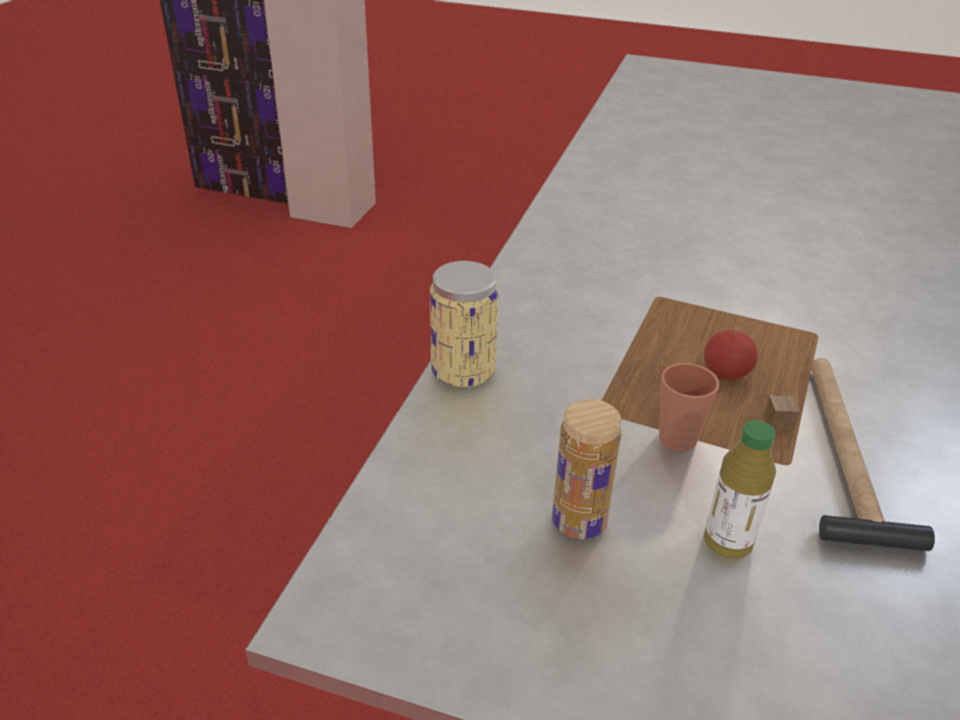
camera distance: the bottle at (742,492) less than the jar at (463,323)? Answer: Yes
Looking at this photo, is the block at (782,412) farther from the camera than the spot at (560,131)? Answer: No
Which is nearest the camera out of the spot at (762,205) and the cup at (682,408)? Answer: The cup at (682,408)
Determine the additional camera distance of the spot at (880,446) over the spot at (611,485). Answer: 16.7 centimeters
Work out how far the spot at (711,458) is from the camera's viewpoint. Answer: 102.5 centimeters
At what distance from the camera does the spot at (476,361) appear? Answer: 109.7 centimeters
